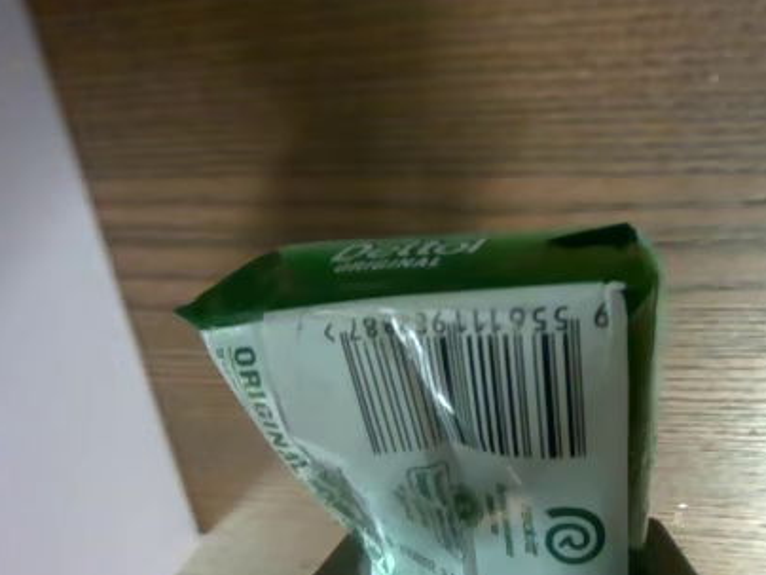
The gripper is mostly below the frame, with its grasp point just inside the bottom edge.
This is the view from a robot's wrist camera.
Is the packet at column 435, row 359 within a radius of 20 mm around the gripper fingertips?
No

